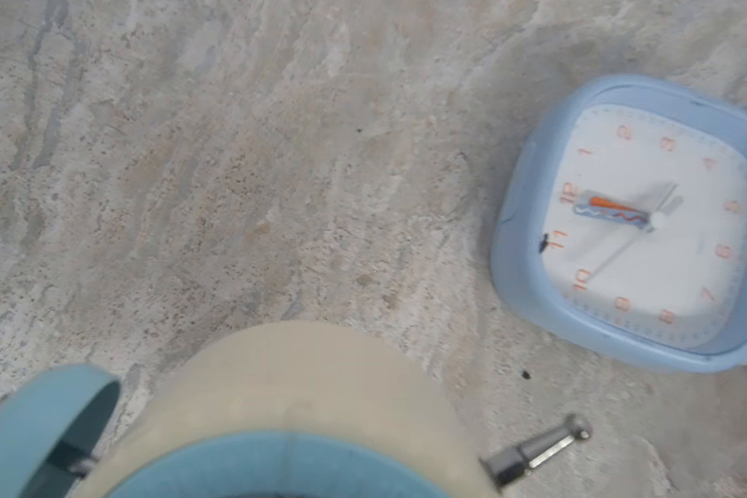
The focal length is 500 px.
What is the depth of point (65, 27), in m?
0.196
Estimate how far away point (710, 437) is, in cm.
21.6
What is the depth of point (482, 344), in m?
0.207
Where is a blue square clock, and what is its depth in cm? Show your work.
Position in the image: (654, 203)
Endpoints: (607, 354), (696, 93)
Size in the image = √((696 - 607)² + (354 - 93)²) = 276 px
Actual size ≈ 9.2 cm
Depth = focal length × actual size / size in the image = 500 × 9.2 / 276 = 16.7 cm
